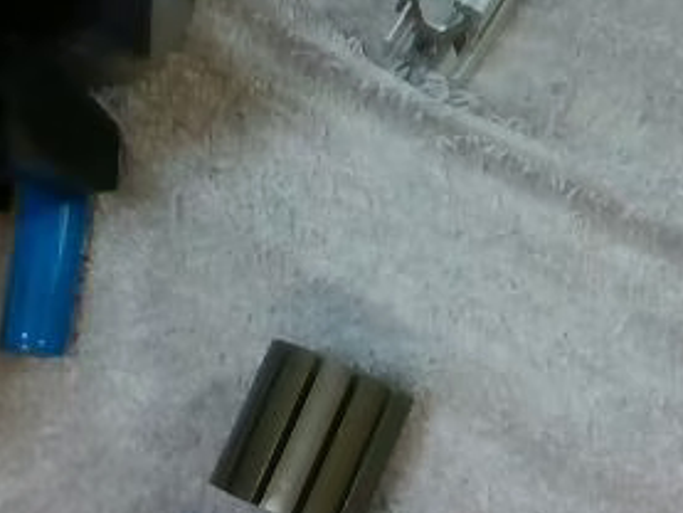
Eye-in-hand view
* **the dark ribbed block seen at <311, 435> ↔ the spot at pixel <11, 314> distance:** 9.4 cm
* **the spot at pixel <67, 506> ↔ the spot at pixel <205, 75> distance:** 12.4 cm
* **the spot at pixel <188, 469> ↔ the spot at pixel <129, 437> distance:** 1.9 cm
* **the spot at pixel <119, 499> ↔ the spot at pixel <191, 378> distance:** 3.6 cm
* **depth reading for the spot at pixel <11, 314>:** 40.9 cm
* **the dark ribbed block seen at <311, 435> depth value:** 36.8 cm
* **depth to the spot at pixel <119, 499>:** 40.8 cm
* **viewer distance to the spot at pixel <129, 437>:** 41.1 cm
